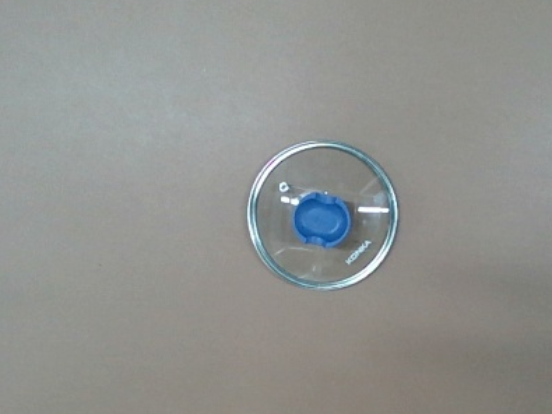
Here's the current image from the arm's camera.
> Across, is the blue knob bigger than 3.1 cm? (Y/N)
Y
